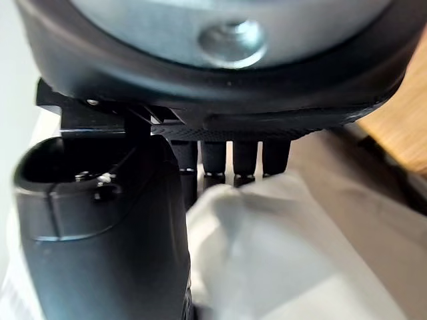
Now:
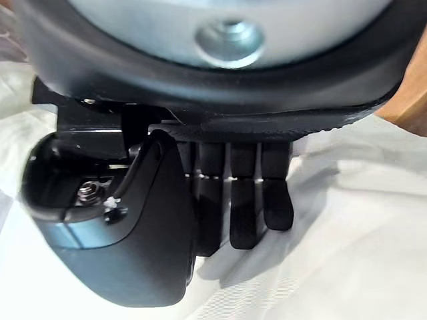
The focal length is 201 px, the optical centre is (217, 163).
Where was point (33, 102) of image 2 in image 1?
on the gripper
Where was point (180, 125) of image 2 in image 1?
on the gripper
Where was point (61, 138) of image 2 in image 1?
on the gripper
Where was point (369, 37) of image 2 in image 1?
on the gripper
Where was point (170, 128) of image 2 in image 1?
on the gripper
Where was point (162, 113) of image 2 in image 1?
on the gripper
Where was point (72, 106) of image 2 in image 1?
on the gripper
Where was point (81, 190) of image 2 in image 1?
on the gripper
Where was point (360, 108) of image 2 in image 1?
on the gripper
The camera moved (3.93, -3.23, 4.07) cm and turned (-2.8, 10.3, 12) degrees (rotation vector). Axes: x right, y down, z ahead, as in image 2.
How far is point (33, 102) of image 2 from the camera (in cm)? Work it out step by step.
Match in image 1: it moves with the camera, so can't triangulate
Estimated depth ≈ 6.8 cm
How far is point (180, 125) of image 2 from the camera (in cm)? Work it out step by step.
Match in image 1: it moves with the camera, so can't triangulate
Estimated depth ≈ 8.1 cm
